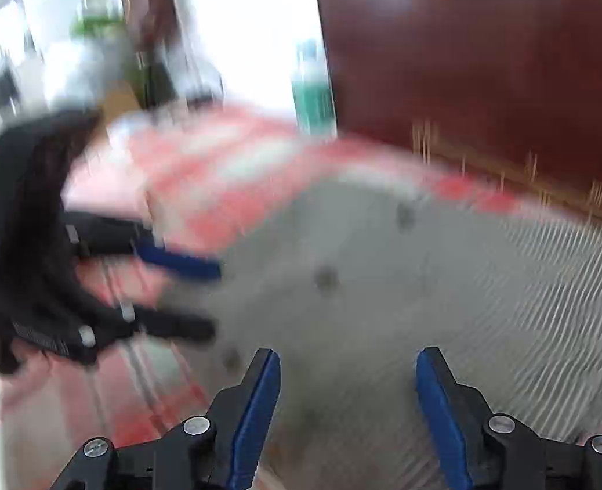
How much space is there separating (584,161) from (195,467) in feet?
1.156

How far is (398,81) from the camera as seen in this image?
38.2 cm

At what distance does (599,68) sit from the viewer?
188 mm

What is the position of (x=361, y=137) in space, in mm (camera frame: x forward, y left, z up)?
(487, -83, 154)

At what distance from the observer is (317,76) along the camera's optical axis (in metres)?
0.486

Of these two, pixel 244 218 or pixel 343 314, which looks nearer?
pixel 343 314

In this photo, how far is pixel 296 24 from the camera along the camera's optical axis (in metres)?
0.479

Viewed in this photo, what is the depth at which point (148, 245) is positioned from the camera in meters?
0.205

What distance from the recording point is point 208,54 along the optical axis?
0.751 metres

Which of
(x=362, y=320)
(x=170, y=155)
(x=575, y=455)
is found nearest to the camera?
(x=575, y=455)

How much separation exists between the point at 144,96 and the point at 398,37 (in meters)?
1.121

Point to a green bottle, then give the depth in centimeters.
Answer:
(313, 89), 49.6 centimeters

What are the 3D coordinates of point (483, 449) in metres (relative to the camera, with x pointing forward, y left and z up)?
(0.064, -0.040, -0.047)

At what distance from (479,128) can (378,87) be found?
0.481ft

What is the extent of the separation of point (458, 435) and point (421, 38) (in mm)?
380

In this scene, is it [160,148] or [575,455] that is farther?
[160,148]

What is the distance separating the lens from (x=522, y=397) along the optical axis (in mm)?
114

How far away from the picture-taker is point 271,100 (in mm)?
644

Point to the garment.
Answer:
[464, 299]
